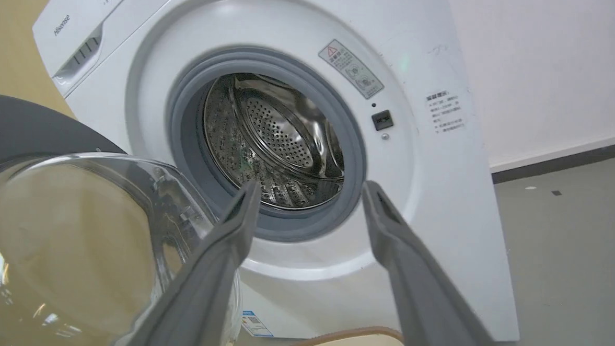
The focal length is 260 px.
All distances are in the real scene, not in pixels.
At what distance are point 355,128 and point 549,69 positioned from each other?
2.148 ft

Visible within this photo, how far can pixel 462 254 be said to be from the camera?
1.184ft

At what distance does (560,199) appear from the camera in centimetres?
65.0

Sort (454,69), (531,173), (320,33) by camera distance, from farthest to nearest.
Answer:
(531,173) → (320,33) → (454,69)

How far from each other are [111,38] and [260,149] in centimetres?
45.9

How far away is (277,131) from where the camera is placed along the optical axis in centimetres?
76.5

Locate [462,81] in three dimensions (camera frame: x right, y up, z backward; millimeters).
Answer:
(157, 93, -256)

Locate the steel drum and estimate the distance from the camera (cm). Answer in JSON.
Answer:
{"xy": [276, 139], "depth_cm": 77.0}

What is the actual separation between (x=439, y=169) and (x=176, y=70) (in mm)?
382

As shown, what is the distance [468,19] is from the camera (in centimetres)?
62.2

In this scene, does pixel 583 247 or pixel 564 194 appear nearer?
pixel 583 247

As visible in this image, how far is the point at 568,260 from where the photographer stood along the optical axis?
1.707 feet

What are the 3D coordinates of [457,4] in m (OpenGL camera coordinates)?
(0.369, 0.413, -0.612)

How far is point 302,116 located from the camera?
729 millimetres

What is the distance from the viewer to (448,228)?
0.35 m

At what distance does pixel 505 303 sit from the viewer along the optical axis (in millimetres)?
385

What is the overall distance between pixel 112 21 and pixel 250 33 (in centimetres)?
21.1

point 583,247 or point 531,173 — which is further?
point 531,173
